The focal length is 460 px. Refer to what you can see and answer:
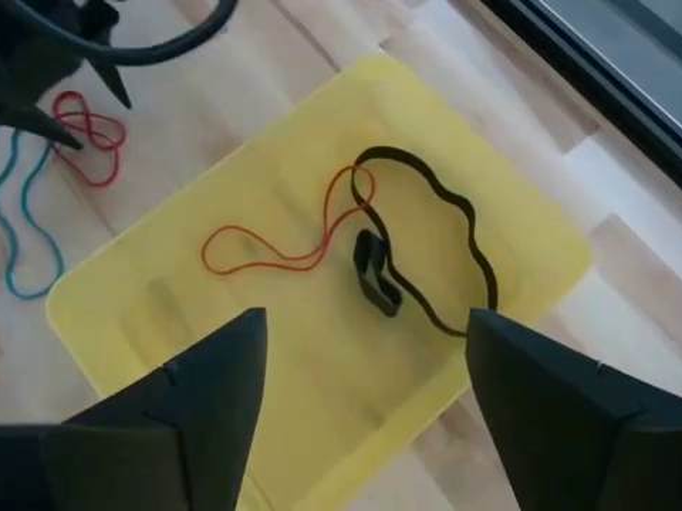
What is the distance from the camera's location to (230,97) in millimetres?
360

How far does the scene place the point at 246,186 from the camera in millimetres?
336

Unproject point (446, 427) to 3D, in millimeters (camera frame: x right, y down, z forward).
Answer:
(67, 109, 292)

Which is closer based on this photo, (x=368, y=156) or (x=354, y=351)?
(x=354, y=351)

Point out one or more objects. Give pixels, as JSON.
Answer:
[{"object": "black band", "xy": [449, 213]}, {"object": "thin red band", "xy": [263, 256]}]

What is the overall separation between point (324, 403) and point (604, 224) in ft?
0.767

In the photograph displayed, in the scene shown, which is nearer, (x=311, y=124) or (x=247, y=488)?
(x=247, y=488)

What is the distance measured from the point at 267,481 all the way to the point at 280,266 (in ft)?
0.447

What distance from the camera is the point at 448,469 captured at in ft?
0.936

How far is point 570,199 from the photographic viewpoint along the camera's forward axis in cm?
33.8

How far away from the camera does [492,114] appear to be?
0.358 metres

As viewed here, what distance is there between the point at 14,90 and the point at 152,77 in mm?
126

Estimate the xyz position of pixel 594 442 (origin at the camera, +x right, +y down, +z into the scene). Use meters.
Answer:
(0.035, 0.026, 0.064)

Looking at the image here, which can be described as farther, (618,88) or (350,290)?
(618,88)

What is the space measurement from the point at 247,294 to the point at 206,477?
24.9 centimetres

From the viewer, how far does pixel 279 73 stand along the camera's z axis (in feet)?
1.201

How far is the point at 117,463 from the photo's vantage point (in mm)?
44

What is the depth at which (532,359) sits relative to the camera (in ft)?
0.260
